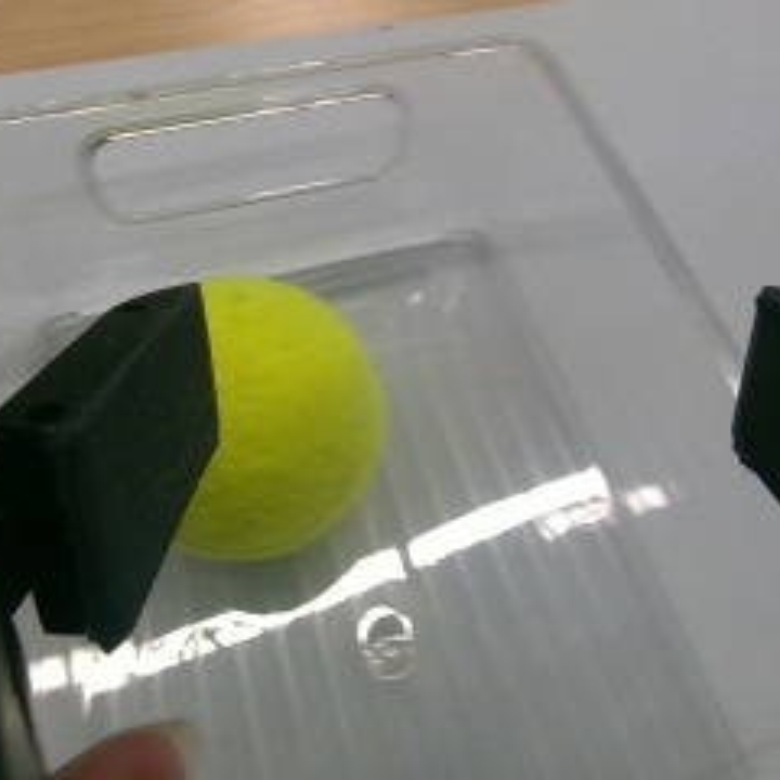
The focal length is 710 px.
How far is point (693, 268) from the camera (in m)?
0.255
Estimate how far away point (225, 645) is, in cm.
17.6
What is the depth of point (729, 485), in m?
0.213
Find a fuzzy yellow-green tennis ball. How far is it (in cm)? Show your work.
Location: (300, 398)
Endpoints: (272, 557), (299, 292)
Size in pixels = sqrt((299 - 272)^2 + (557 - 292)^2) = 266 px
True size ≈ 5.8 cm
Depth = focal length * true size / size in pixels = 710 * 5.8 / 266 = 15.5 cm
